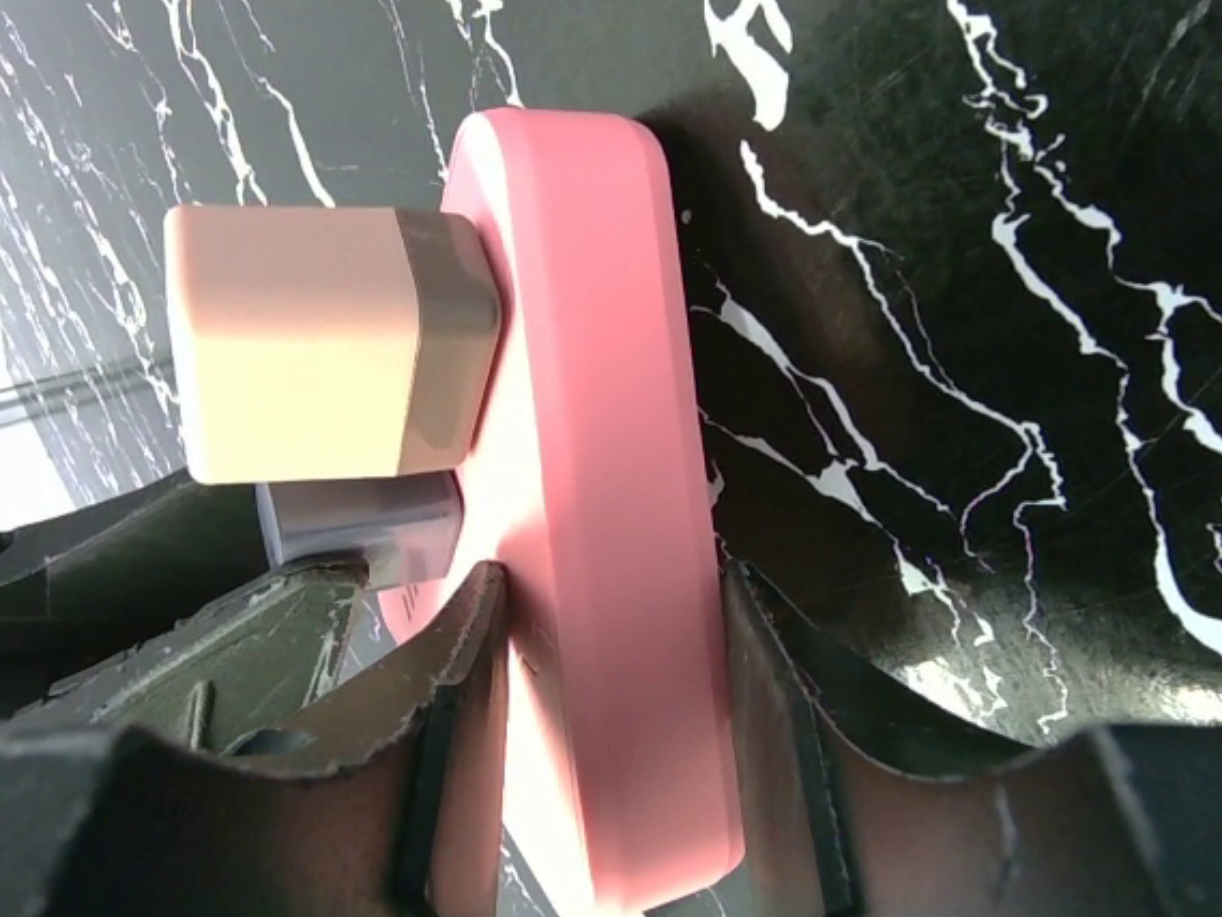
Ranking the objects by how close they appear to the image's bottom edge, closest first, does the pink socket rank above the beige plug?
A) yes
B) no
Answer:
A
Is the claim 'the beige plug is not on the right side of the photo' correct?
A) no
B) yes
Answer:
B
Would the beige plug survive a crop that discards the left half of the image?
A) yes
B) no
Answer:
B
